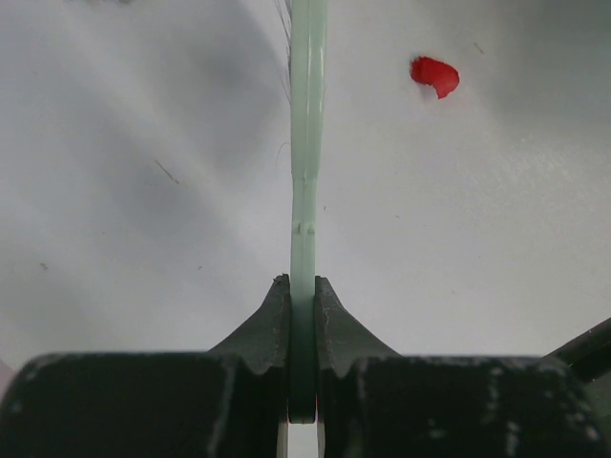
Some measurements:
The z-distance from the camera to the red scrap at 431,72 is 0.251 meters.
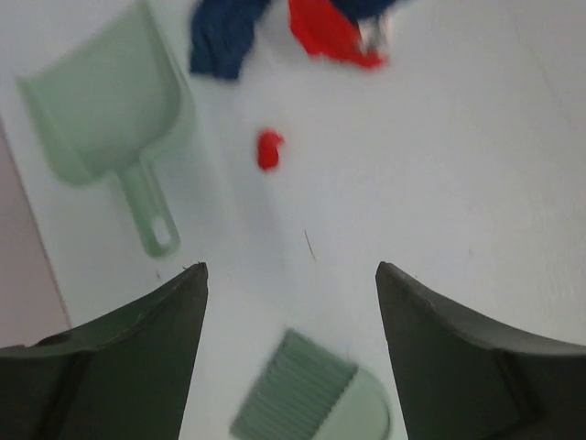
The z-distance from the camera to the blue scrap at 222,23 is 0.268 meters.
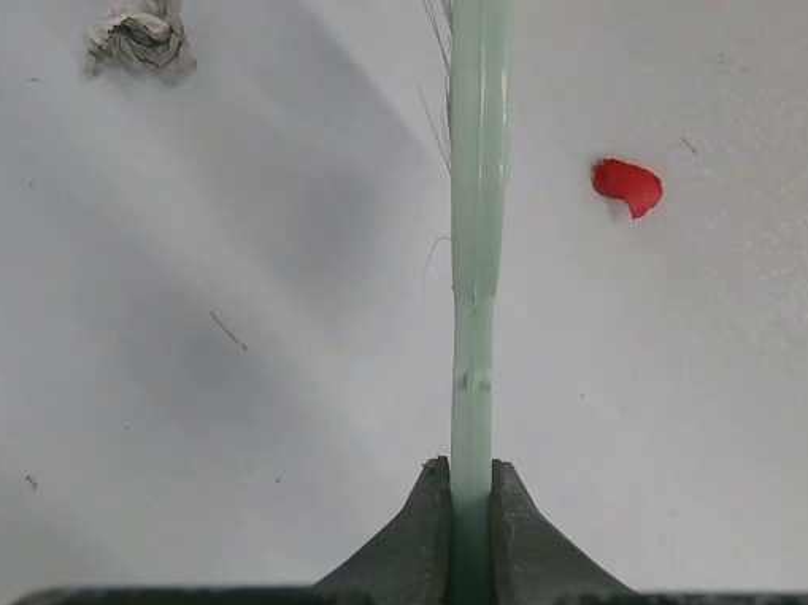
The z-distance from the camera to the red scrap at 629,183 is 0.283 meters.
